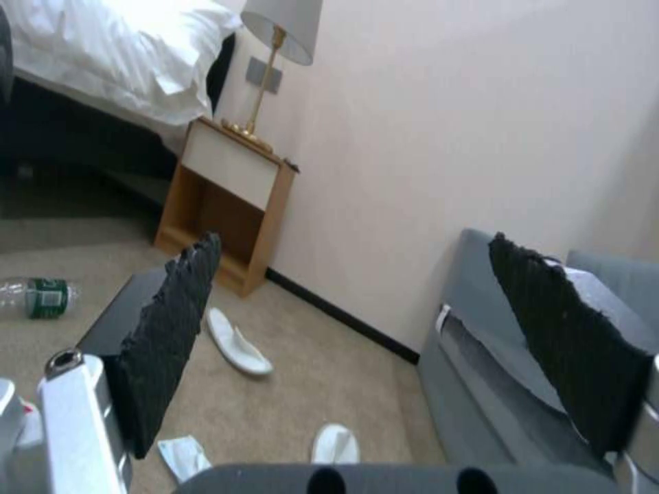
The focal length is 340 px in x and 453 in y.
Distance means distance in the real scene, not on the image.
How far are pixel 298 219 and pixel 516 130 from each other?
1.096 m

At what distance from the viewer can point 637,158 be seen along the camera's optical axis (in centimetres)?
153.7

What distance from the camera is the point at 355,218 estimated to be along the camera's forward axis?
1.661m

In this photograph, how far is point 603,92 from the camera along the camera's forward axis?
1.535m

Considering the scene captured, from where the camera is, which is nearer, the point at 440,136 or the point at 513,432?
the point at 513,432

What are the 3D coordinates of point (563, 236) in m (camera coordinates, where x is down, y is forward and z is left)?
(-0.045, 1.566, -1.107)

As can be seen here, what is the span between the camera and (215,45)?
1547mm

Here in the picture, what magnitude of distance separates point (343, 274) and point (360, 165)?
0.419 metres

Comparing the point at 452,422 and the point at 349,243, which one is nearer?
the point at 452,422

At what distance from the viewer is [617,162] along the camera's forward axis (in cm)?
154.2

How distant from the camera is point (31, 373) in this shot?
567mm

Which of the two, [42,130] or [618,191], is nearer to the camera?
[42,130]

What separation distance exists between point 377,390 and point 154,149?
1.141 meters

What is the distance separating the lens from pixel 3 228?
91.6 centimetres

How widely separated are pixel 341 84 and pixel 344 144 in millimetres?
225

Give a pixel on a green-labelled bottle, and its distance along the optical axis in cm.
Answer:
[38,297], 66.9 cm

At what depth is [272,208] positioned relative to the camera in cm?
135.4

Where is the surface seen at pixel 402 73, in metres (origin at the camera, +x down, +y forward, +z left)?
(-0.645, 1.620, -0.355)
